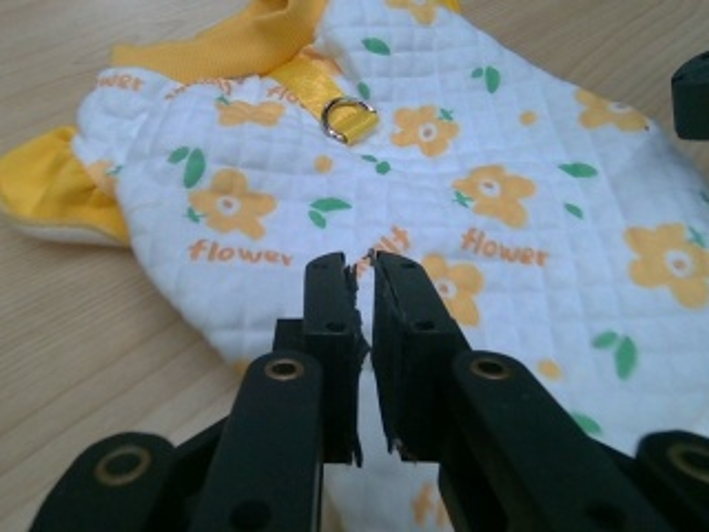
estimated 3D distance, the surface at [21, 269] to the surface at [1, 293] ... 10 millimetres
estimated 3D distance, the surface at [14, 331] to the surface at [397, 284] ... 131 millimetres
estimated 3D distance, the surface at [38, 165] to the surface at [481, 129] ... 178 millimetres
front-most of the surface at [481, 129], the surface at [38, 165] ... the surface at [38, 165]
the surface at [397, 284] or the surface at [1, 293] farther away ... the surface at [1, 293]
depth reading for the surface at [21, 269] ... 156 millimetres
